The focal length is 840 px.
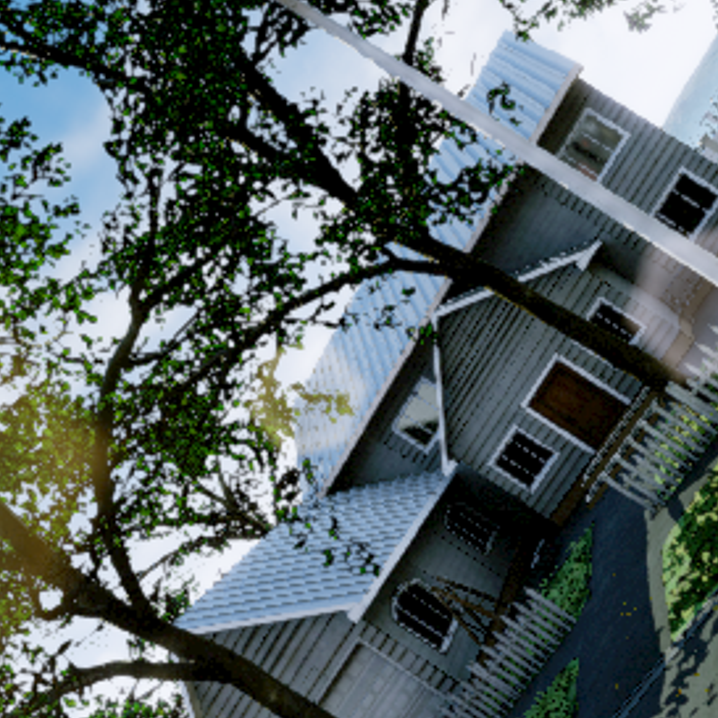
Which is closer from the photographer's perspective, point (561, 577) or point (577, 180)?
point (577, 180)

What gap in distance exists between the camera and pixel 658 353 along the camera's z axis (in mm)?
19793

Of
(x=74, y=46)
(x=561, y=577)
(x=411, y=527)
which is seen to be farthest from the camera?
(x=411, y=527)

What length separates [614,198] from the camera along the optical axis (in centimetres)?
939

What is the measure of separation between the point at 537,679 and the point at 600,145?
14051 millimetres

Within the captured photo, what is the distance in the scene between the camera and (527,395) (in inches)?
832

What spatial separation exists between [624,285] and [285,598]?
11.4 m

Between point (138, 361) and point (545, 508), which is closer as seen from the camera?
point (138, 361)

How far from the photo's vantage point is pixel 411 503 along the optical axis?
2334cm

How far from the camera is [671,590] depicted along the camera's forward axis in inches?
432

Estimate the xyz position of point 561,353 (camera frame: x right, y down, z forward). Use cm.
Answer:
(518, -14, 2062)

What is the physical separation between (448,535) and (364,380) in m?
5.93

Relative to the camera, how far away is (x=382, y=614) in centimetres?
1875

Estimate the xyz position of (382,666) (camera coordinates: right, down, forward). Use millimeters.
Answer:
(641, 6736, 18576)

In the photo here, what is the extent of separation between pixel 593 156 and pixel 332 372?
39.3 feet

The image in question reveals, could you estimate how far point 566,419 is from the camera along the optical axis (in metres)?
21.0

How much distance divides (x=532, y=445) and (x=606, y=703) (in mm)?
10842

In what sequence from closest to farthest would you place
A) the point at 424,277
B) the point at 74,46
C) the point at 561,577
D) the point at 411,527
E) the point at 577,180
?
the point at 577,180
the point at 74,46
the point at 561,577
the point at 411,527
the point at 424,277

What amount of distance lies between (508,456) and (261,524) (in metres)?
16.9

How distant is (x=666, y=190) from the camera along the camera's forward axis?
21.7 m

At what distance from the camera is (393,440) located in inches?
1022

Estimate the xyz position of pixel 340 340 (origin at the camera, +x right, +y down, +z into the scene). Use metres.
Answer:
(-0.44, -0.67, 30.11)

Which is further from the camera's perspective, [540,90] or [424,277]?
[424,277]
